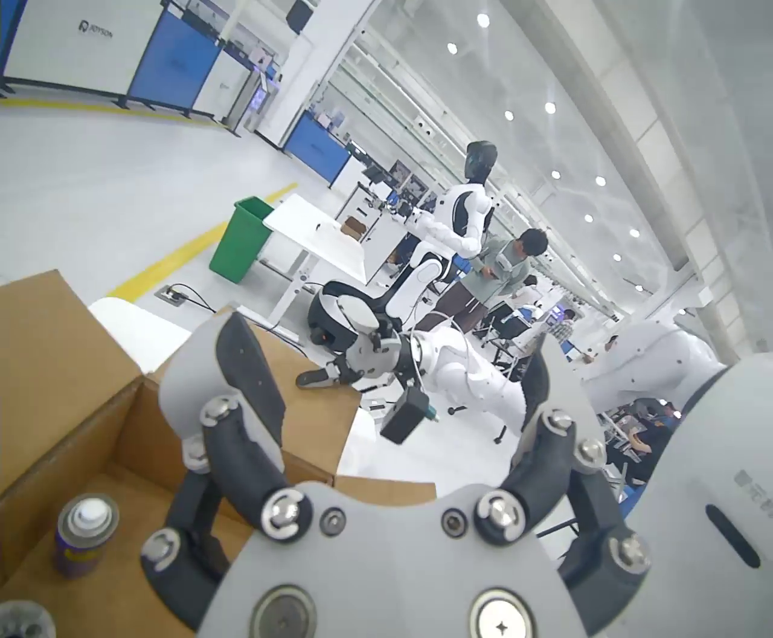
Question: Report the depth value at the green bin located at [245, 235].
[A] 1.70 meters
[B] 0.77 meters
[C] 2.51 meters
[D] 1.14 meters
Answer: A

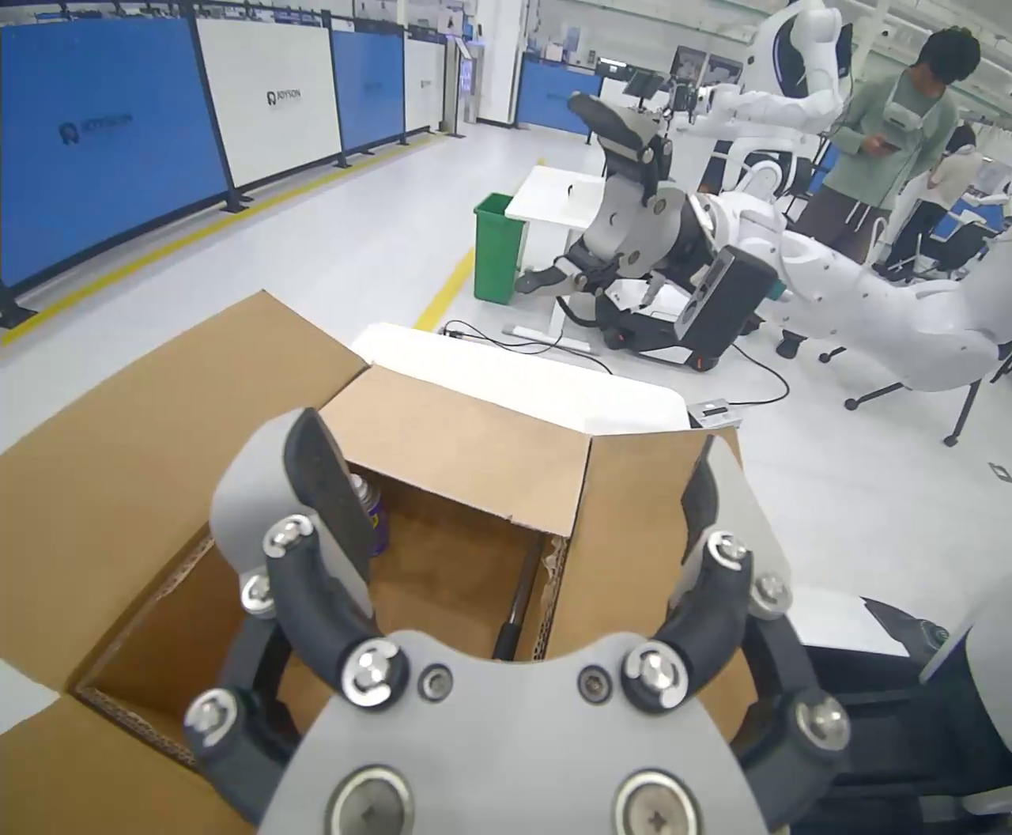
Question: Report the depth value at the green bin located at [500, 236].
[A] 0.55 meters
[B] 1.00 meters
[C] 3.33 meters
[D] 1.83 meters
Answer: D

